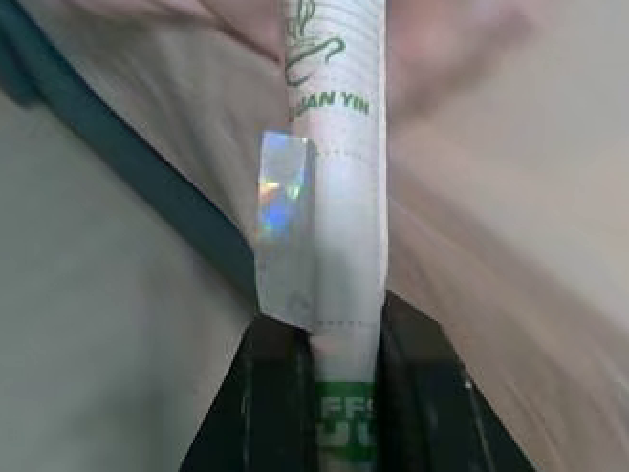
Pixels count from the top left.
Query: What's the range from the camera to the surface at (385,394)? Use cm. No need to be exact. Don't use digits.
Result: Nine centimetres.
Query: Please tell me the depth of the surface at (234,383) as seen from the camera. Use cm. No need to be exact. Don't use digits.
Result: Eight centimetres.
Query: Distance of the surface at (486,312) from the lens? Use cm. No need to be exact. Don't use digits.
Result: Forty-one centimetres.
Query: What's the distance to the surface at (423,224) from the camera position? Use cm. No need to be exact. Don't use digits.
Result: Forty-one centimetres.
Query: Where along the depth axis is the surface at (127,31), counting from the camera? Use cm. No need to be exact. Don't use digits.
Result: Forty-nine centimetres.
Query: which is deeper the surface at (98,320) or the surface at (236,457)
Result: The surface at (98,320).
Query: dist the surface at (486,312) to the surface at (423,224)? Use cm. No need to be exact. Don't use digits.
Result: Six centimetres.
